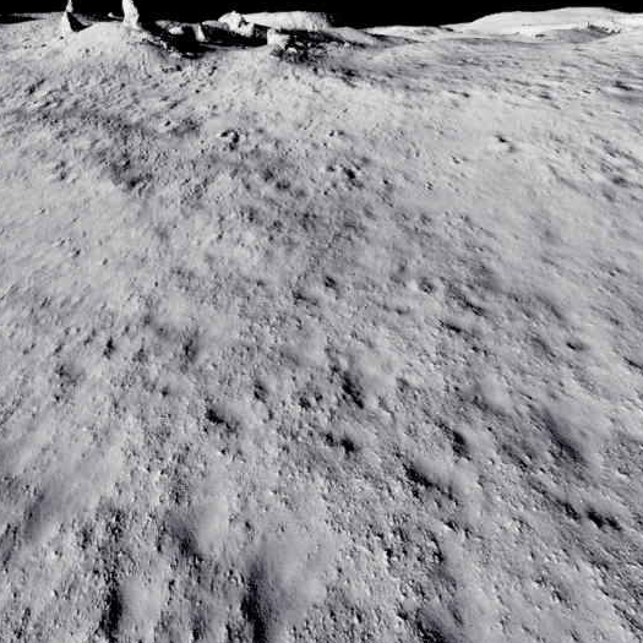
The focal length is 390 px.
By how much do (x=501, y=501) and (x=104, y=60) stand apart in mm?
45509

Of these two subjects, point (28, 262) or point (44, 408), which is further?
point (28, 262)

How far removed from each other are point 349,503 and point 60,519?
15.4ft

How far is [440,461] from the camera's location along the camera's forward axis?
22.6 feet

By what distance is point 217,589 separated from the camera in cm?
567

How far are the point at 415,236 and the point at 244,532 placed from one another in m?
9.99

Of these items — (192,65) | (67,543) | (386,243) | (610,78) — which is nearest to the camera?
(67,543)

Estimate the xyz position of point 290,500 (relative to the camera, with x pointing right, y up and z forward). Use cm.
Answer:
(-49, -296, 658)

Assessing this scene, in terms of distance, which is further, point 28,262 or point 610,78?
point 610,78

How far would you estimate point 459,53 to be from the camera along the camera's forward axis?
118 ft

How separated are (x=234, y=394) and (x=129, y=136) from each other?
778 inches

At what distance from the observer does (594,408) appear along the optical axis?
751 centimetres

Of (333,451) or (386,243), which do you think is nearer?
(333,451)

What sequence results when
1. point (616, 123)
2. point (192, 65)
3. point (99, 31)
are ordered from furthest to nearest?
point (99, 31) > point (192, 65) > point (616, 123)

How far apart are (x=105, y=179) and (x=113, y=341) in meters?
11.0

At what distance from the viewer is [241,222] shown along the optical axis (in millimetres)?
14188

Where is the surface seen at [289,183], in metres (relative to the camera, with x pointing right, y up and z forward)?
(-1.28, 5.78, 16.36)

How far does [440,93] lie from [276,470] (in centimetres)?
2641

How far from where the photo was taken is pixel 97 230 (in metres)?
14.4

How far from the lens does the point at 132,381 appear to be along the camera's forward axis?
8958mm

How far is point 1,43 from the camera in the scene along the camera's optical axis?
162 feet

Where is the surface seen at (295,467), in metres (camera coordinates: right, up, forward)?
(-0.43, -2.58, 7.04)

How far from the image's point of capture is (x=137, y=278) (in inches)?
474
